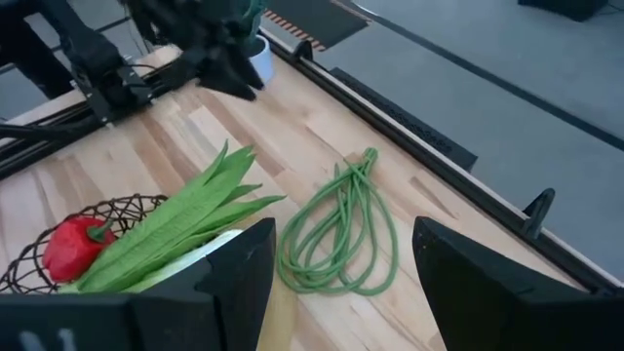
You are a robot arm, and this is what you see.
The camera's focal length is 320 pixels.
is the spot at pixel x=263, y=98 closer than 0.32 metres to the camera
Nope.
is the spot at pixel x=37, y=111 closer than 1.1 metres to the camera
Yep.
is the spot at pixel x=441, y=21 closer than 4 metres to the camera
Yep.
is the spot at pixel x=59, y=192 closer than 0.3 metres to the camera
Nope.
